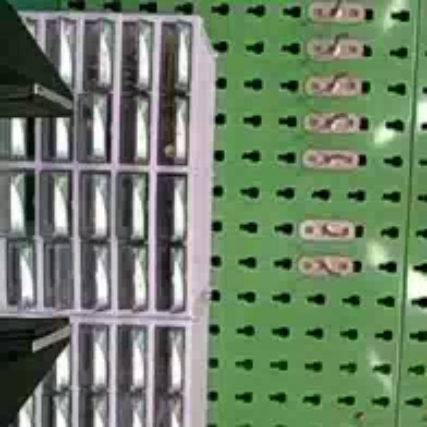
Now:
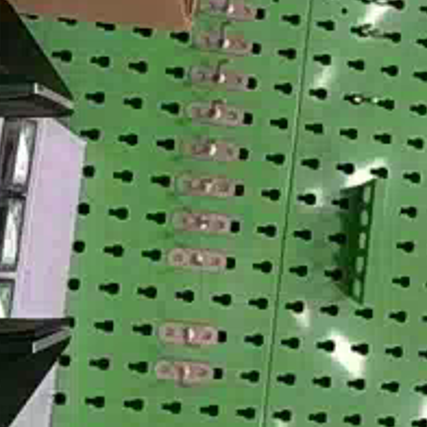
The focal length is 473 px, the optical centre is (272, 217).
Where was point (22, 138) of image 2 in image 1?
[182, 40]
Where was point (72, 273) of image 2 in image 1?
[216, 181]
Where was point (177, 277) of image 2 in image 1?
[313, 178]
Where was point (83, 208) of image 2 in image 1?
[220, 118]
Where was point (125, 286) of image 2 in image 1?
[264, 189]
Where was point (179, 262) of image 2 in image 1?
[314, 163]
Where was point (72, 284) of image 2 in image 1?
[217, 191]
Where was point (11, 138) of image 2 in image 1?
[170, 43]
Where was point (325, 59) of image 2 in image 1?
out of view
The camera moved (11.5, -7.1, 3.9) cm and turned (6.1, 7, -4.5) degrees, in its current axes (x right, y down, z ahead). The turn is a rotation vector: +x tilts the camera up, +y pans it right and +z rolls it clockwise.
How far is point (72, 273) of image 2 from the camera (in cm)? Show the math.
Same point in image 1: (216, 181)
Lens distortion: small
With the camera's turn undone = (216, 181) rotated by (-6.1, -7, 4.5) degrees = (158, 225)
Disparity in x = 158 - 72 = 86 px
Pixels from centre = 158 - 272 = -114 px
Depth = (focal length * move right - pixels from centre * move ahead) / disparity = (473 * 11.5 - (-114) * 3.9) / 86 = (5439.5 - (-444.6)) / 86 = 5884.1 / 86 = 68.4 cm
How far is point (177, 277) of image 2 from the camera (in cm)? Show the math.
Same point in image 1: (313, 178)
Lens distortion: small
With the camera's turn undone = (313, 178) rotated by (-6.1, -7, 4.5) degrees = (256, 230)
Disparity in x = 256 - 177 = 79 px
Pixels from centre = 256 - 272 = -16 px
Depth = (focal length * move right - pixels from centre * move ahead) / disparity = (473 * 11.5 - (-16) * 3.9) / 79 = (5439.5 - (-62.4)) / 79 = 5501.9 / 79 = 69.6 cm
